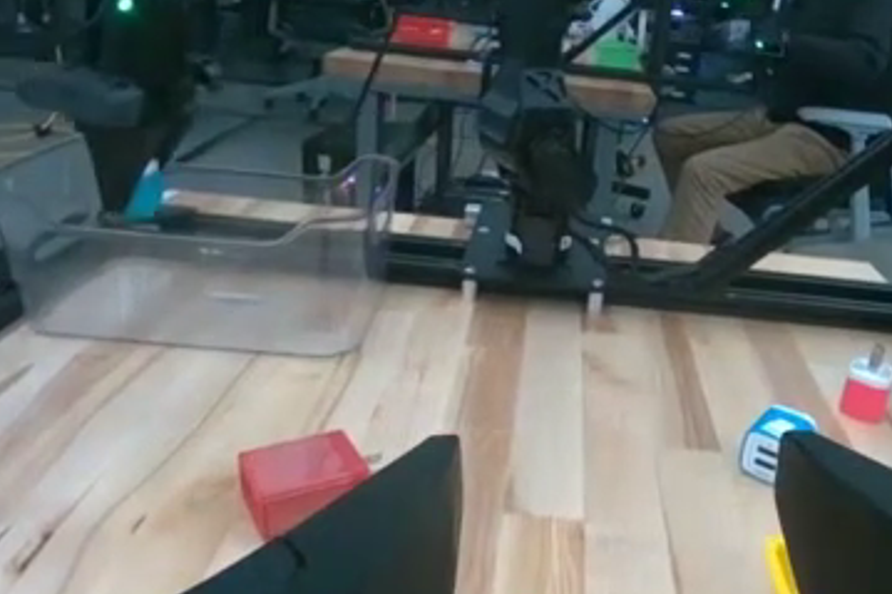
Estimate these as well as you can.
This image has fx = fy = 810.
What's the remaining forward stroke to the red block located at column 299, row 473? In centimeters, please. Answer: 25.7 cm
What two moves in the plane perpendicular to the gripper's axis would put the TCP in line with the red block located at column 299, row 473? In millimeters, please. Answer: 140 mm left, then 150 mm down
